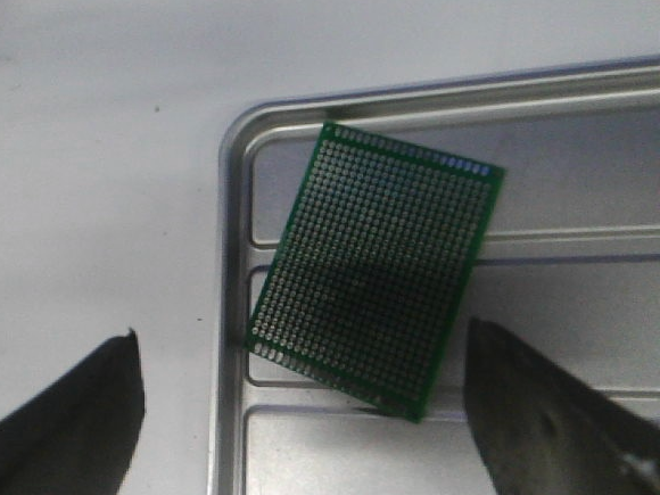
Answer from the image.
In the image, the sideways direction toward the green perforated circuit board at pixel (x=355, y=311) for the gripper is right.
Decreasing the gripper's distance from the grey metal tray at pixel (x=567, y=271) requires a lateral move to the right.
